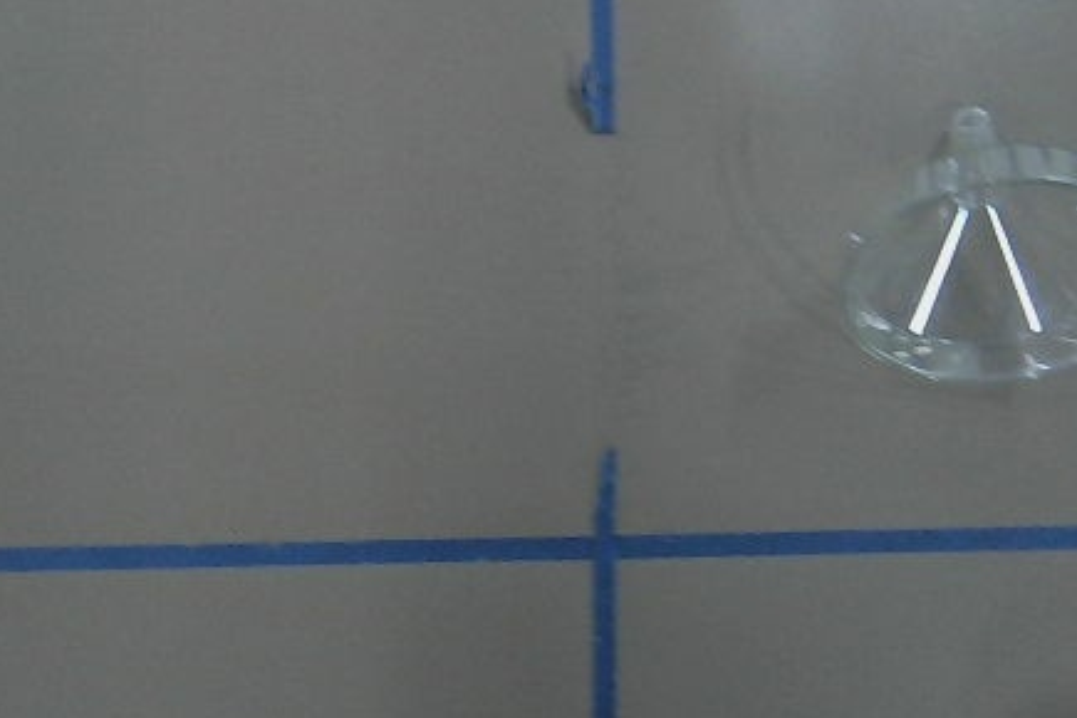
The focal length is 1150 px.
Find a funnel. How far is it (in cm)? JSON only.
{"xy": [1013, 261], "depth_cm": 48.7}
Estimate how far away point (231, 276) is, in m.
0.475
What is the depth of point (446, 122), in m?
0.487
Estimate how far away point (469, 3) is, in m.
0.494
